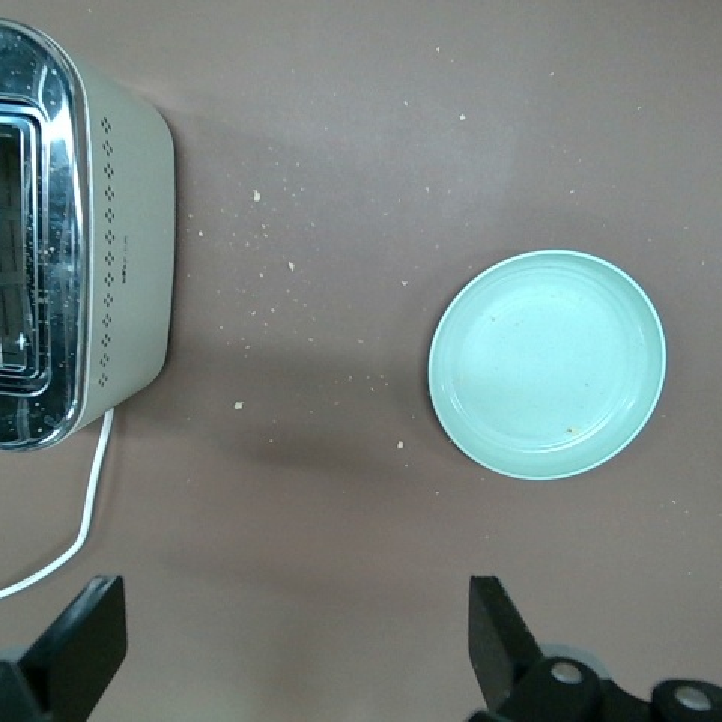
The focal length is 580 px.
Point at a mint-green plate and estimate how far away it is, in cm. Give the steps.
Position in the image: (546, 364)
Edge pixels: (462, 450), (632, 279)
Apparent size = √((632 − 462)² + (450 − 279)²) = 241 px
True size ≈ 19.9 cm
Depth = focal length × true size / apparent size = 580 × 19.9 / 241 = 47.9 cm
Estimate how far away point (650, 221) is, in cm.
48.3
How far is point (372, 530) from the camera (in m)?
0.552
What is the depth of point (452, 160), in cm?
48.1
